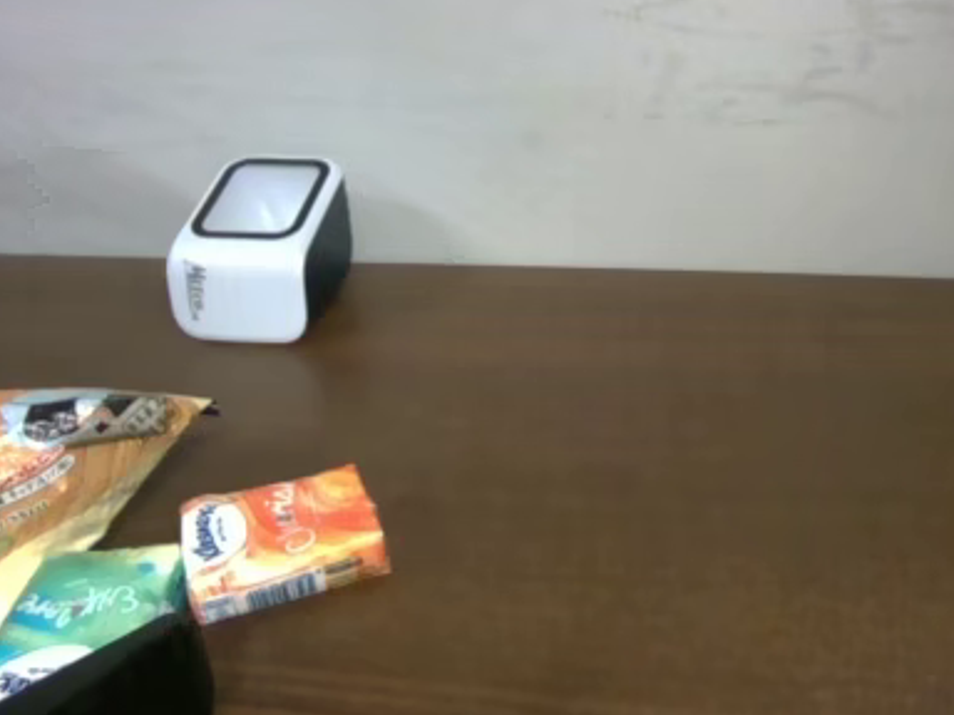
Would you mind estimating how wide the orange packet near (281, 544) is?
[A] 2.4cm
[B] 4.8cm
B

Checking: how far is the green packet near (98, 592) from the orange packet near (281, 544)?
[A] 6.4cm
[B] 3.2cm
A

